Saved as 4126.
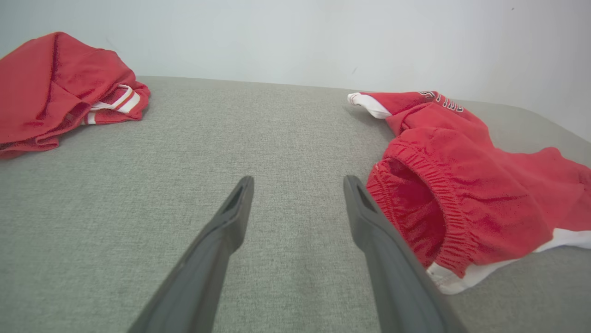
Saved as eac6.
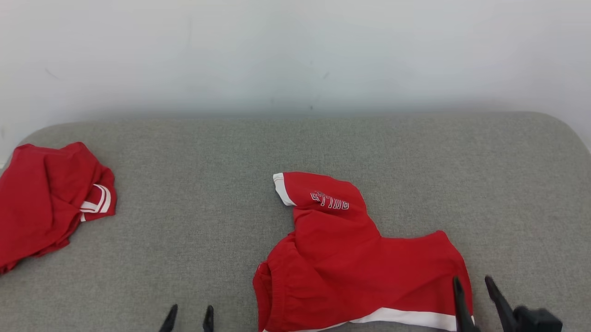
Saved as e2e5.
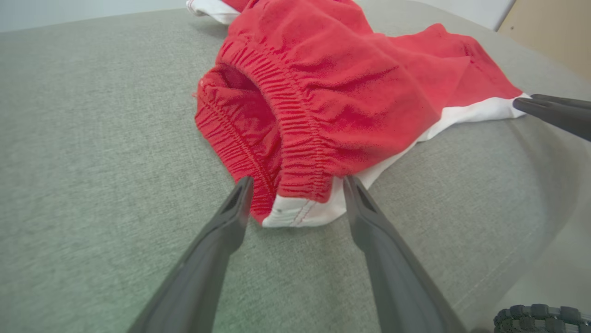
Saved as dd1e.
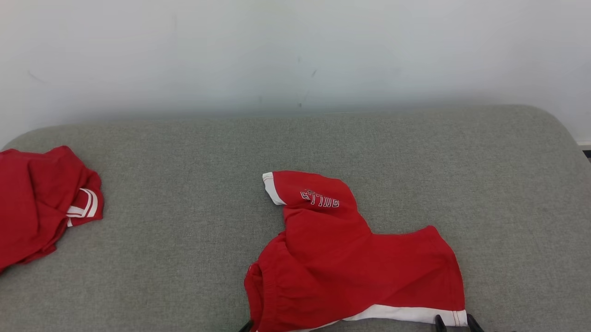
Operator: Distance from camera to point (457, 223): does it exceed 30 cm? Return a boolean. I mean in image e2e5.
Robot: false
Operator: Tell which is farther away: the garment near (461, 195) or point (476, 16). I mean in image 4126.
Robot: point (476, 16)
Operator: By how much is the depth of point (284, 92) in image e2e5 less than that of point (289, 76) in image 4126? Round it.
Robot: 49 cm
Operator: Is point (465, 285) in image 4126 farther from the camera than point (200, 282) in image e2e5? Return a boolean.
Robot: true
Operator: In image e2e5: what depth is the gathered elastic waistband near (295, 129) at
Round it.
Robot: 10 cm
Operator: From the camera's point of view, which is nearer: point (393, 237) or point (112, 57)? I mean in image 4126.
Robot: point (393, 237)
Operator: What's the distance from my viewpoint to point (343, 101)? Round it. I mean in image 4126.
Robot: 37 cm
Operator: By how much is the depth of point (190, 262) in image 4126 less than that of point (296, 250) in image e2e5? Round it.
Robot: 5 cm
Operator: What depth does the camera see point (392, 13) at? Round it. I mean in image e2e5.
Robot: 35 cm
